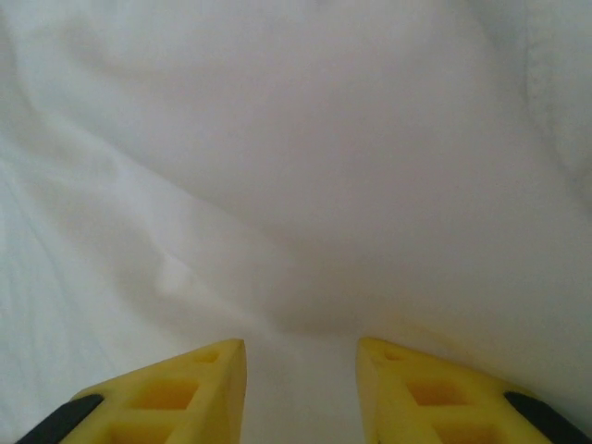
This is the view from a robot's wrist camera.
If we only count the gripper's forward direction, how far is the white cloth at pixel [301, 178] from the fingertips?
3.1 centimetres.
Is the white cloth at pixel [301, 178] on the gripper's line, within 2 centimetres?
No.
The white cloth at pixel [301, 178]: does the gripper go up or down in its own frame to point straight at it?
Up.
